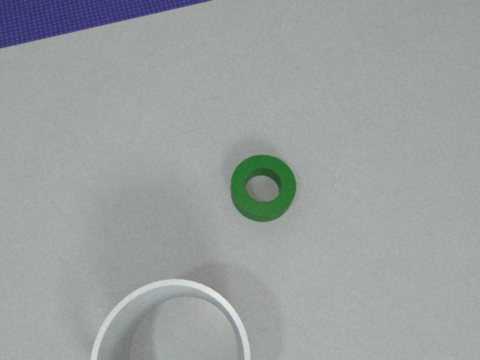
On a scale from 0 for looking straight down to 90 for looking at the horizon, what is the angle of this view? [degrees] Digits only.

21

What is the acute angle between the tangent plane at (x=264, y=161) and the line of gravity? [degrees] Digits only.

90

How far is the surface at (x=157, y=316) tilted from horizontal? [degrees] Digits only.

0

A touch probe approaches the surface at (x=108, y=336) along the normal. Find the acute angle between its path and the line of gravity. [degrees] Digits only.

90

